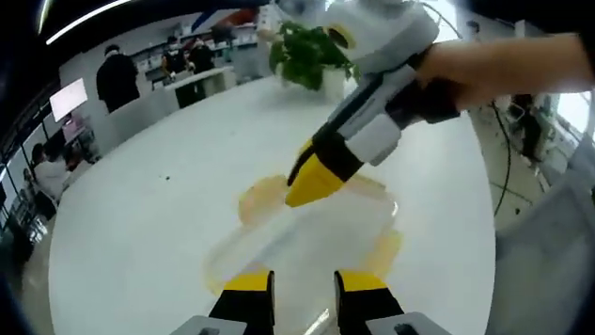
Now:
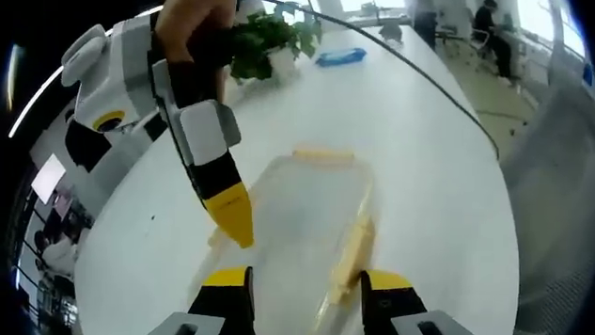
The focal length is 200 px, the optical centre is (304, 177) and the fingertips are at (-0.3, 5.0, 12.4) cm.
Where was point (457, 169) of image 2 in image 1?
[463, 225]
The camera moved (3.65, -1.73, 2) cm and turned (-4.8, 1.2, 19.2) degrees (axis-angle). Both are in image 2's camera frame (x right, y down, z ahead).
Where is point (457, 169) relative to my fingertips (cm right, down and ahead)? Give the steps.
Same point in image 1: (463, 225)
Lens distortion: too large to triangulate
Depth ~ 19.7 cm
Right of the camera ~ 19.3 cm
Down from the camera ~ -1.0 cm
From the fingertips = (right, down, depth) - fingertips = (19.3, -1.0, 19.7) - (-0.3, 5.0, 12.4) = (19.6, -6.0, 7.3) cm
Would the fingertips close on that exact spot? no
